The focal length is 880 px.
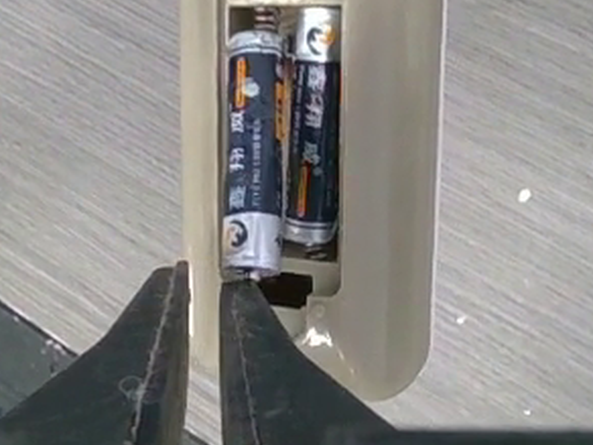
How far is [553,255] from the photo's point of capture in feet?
1.252

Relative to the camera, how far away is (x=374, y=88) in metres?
0.150

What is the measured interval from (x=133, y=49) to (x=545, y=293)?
21.8 centimetres

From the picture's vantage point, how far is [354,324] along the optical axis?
159mm

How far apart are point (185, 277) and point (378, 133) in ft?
0.134

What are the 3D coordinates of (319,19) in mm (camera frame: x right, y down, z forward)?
(4, -35, 151)

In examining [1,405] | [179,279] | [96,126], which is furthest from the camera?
[1,405]

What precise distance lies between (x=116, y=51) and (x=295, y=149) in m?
0.286

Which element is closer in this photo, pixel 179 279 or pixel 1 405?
pixel 179 279

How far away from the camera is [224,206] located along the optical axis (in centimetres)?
16.0

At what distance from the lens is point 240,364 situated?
10.3 cm

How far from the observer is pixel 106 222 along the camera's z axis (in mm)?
440

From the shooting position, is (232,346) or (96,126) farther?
(96,126)

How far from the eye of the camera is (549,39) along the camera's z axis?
0.363m

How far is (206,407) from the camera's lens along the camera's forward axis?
0.445 metres

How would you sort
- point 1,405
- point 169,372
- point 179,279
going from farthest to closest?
point 1,405 → point 179,279 → point 169,372

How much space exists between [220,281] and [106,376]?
6.8cm

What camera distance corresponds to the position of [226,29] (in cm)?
15.6

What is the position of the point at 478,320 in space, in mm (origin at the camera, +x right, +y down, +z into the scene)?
(79, 43, 397)

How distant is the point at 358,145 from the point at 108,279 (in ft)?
1.041

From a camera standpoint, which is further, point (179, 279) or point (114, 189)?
point (114, 189)

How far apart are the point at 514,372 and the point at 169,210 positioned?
176mm

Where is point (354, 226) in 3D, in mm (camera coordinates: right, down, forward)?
(10, 1, 155)
